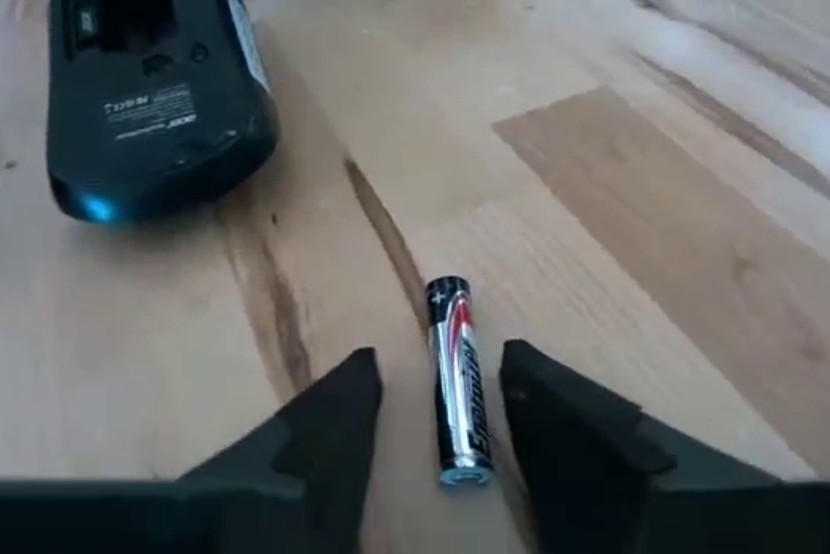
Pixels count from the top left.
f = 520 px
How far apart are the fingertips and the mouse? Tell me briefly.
Right now, the mouse is 10.6 centimetres from the gripper tips.
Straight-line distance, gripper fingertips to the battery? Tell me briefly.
The battery sits 1.2 centimetres from the gripper's fingertips.
